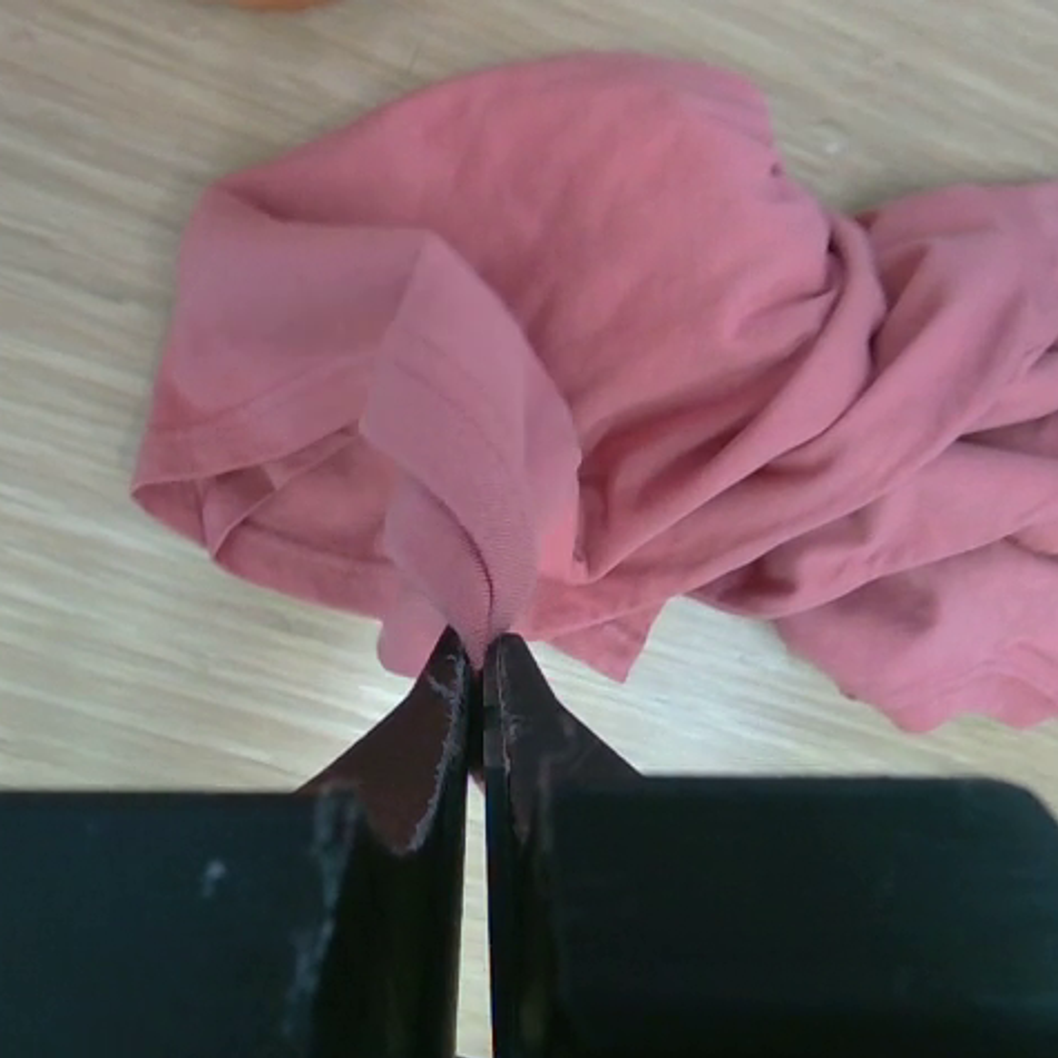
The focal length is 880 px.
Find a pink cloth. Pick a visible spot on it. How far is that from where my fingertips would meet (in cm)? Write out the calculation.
Where the fingertips would meet: at (483, 647), depth ≈ 14.9 cm
Pink cloth: at (954, 477), depth ≈ 26.3 cm
Ahead = object depth − fingertip depth = 26.3 − 14.9 = 11.4 cm
Right of the fingertips ≈ 14.0 cm
Down from the fingertips ≈ -3.7 cm
Straight-line distance = √(ahead² + right² + down²) = √(11.4² + 14.0² + (-3.7)²) = 18.4 cm
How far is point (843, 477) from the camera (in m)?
0.252
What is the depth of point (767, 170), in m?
0.245
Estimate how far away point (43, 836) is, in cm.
3.3
